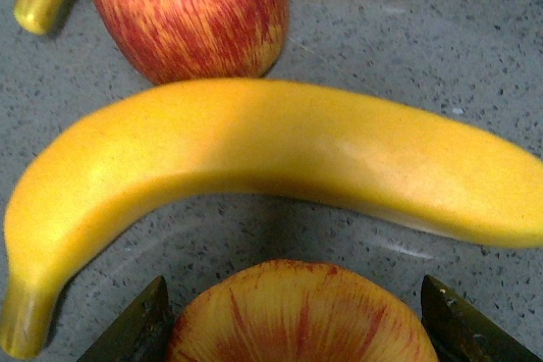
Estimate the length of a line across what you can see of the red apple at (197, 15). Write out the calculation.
Real span ~ 6.4 cm
Endpoints: (100, 15), (287, 15)
Apparent span = 287 - 100 = 187 px
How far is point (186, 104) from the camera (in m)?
0.127
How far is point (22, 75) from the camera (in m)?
0.187
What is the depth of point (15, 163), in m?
0.174
